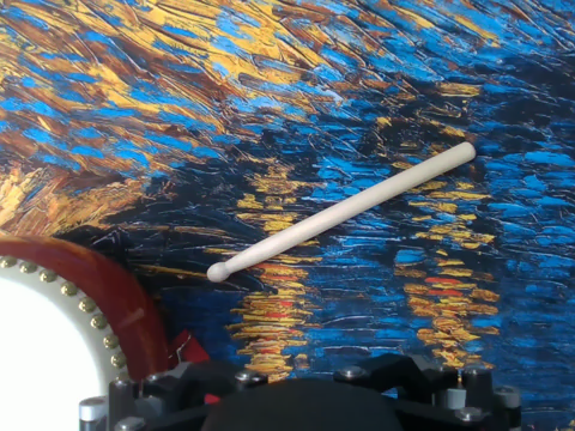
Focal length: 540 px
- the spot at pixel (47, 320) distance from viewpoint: 30.5 centimetres
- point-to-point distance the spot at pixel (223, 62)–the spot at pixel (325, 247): 16.3 centimetres
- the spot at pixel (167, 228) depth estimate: 42.2 centimetres
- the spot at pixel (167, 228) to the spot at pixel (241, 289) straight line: 7.4 centimetres
